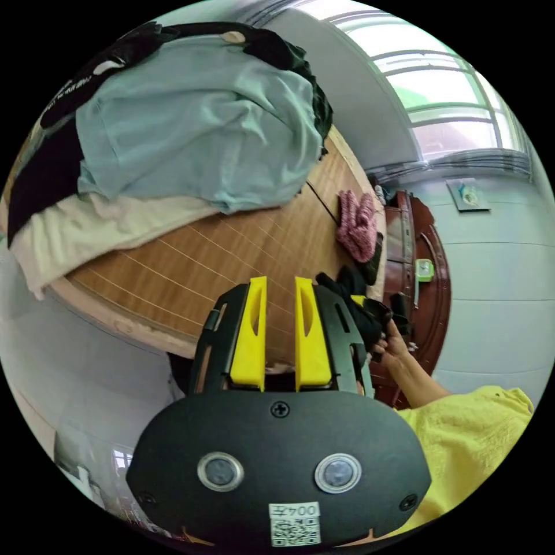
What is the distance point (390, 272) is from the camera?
1202mm

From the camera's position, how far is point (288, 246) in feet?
1.901

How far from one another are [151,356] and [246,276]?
0.774 meters

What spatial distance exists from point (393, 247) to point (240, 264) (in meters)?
1.468

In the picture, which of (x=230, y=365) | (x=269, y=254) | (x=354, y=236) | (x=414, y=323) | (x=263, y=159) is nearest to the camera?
(x=230, y=365)

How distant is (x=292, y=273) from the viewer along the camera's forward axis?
590 millimetres

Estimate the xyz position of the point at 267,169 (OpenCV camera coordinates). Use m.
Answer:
(-0.032, -0.325, 0.402)

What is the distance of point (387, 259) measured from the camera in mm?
1262

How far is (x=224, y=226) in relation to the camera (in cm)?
41.8

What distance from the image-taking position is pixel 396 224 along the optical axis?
1363 millimetres

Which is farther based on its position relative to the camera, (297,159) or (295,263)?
(295,263)

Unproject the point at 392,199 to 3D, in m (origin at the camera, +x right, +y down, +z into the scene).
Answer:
(1.421, -1.046, 1.597)

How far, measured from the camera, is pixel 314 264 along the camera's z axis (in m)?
0.685

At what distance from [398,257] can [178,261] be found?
62.57 inches

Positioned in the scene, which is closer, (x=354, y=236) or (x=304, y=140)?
(x=304, y=140)

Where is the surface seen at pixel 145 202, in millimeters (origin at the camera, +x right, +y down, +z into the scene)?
(-288, -172, 256)

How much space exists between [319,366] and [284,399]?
2.4cm

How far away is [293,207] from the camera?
0.601m

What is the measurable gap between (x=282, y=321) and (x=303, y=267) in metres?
0.223

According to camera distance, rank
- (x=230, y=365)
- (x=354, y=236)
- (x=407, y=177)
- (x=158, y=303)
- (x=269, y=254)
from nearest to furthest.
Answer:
1. (x=230, y=365)
2. (x=158, y=303)
3. (x=269, y=254)
4. (x=354, y=236)
5. (x=407, y=177)

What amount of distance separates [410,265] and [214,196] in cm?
153.3

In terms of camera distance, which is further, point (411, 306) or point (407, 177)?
point (407, 177)

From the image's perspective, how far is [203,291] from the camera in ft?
1.236
